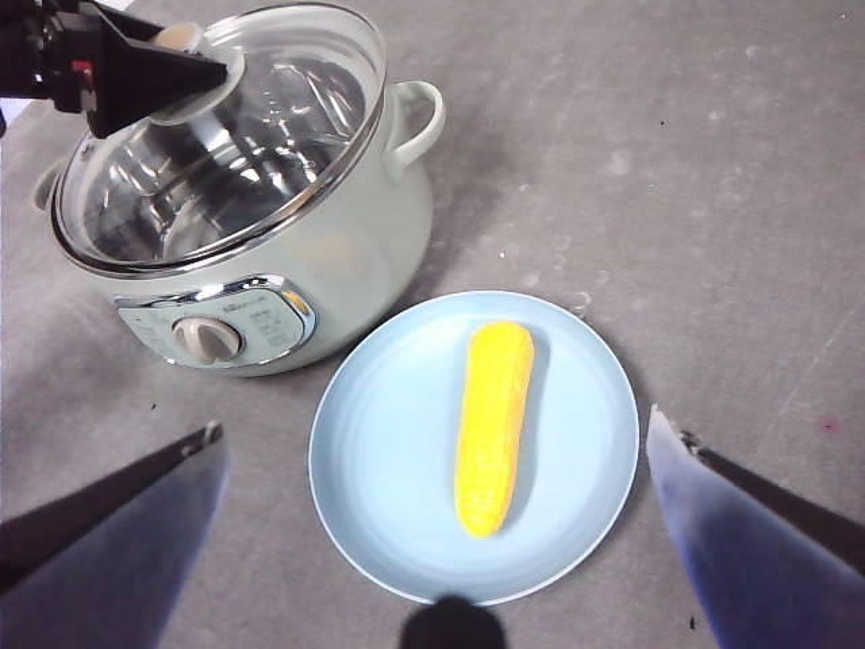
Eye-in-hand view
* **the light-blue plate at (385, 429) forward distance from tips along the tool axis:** 23.1 centimetres
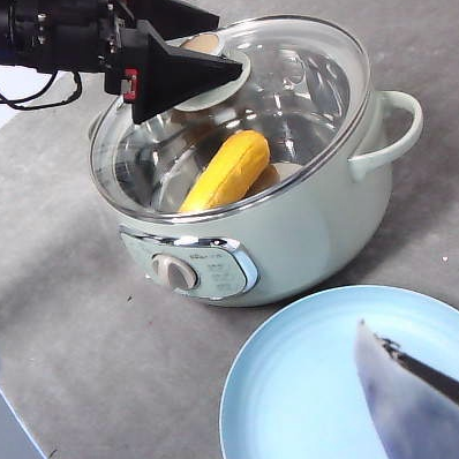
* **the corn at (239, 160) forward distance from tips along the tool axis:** 34.5 centimetres
